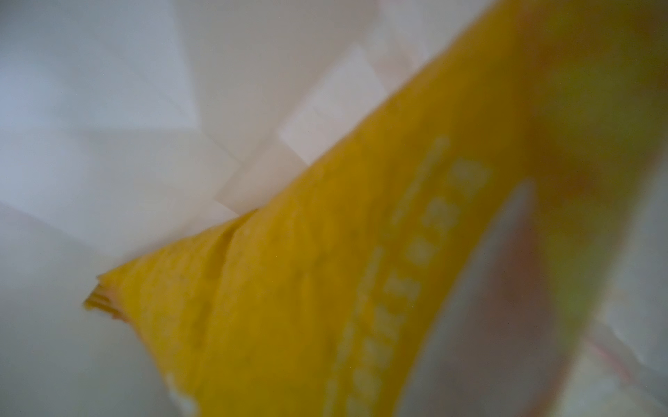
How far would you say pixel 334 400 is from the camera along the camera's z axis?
2.25 inches

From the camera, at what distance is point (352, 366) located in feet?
0.20

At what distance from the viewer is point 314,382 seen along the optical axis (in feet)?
0.19

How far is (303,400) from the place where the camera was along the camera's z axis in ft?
0.19

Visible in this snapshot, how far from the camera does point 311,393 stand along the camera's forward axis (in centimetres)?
5.7
